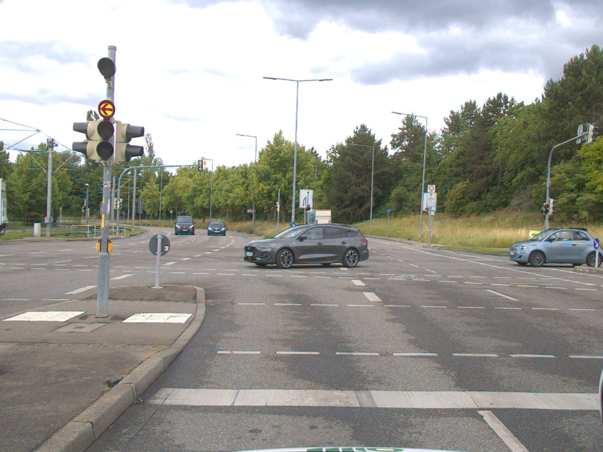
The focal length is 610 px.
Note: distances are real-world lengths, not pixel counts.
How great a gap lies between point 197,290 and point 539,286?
8.72 meters

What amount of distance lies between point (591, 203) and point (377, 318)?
44.4 m

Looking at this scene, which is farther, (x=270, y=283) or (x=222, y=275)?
(x=222, y=275)

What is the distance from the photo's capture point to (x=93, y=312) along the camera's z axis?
9.68 metres

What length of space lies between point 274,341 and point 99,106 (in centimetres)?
400

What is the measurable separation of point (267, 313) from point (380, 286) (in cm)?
501

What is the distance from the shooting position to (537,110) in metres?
57.5

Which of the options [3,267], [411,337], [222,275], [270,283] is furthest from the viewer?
[222,275]

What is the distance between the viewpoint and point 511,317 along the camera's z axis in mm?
10003

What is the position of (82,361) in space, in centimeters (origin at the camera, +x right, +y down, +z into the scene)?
(-213, 125, 602)

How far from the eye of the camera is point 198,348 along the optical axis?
23.9 ft

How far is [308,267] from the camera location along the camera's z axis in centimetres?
2099

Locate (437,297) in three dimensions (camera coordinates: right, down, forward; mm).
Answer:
(2840, 1420, 12588)

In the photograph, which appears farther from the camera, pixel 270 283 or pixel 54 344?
pixel 270 283

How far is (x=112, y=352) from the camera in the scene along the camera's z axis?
21.8 ft

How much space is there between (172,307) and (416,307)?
14.1 feet

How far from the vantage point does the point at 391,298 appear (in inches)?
486

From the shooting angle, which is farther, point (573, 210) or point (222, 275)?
point (573, 210)

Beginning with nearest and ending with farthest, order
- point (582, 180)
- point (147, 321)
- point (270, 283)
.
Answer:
1. point (147, 321)
2. point (270, 283)
3. point (582, 180)

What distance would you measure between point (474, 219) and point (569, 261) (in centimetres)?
4335

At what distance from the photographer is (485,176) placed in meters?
70.3

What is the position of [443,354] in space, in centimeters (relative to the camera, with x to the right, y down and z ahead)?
(168, 144, 714)

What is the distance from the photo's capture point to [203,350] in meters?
7.24
